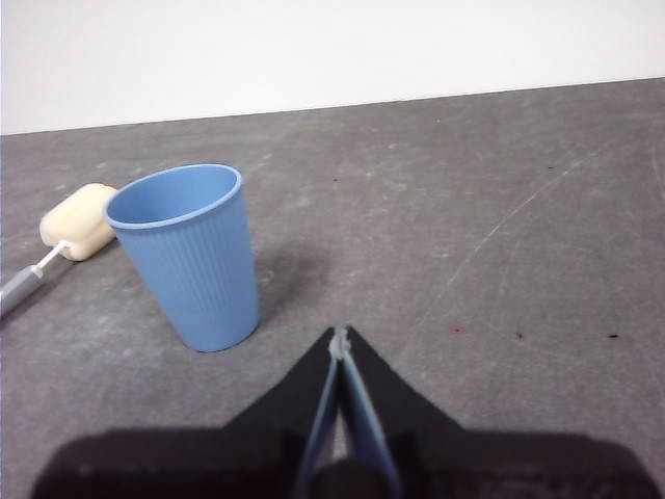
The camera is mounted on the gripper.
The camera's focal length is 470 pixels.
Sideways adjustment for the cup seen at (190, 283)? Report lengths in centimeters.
left 8.7 centimeters

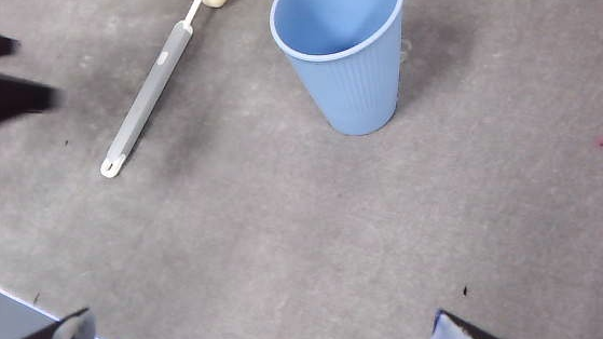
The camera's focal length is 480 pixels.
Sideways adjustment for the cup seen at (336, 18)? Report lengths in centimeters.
right 4.9 centimeters

